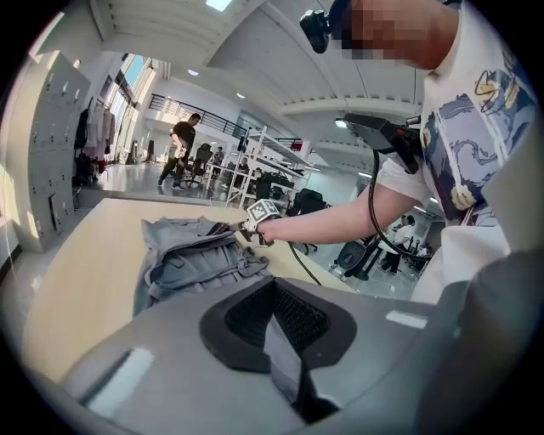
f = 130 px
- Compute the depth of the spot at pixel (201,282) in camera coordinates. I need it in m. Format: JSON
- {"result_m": 0.302}
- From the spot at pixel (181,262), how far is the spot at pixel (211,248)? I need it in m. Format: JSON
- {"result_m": 0.127}
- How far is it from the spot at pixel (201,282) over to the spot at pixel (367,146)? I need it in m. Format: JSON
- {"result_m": 4.327}
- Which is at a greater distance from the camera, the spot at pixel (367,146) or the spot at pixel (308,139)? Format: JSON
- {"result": "spot at pixel (308,139)"}
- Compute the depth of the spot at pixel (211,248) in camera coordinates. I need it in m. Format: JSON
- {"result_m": 0.448}
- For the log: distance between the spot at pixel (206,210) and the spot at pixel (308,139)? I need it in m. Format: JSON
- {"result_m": 3.947}
